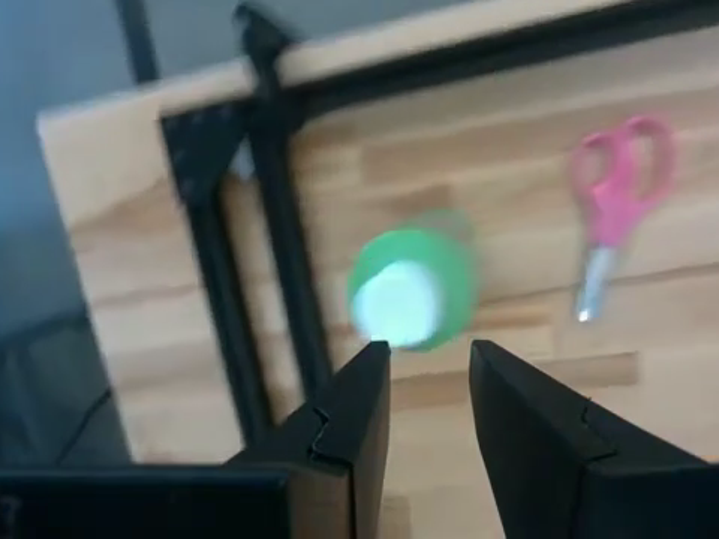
[request] Listing them right to left as the camera sees them, which should I name first, the green paint bottle seen at (411, 291) or the pink scissors seen at (611, 189)?
[reply] The pink scissors.
[request] To pass between the green paint bottle seen at (411, 291) and the pink scissors seen at (611, 189) without going around either, which side of the green paint bottle seen at (411, 291) should the fingers skim past, left or right?
[reply] Right.
[request] Zoomed in at the bottom of this image and scrolling up, which of the pink scissors seen at (611, 189) or the green paint bottle seen at (411, 291) comes into view first?
[reply] The green paint bottle.
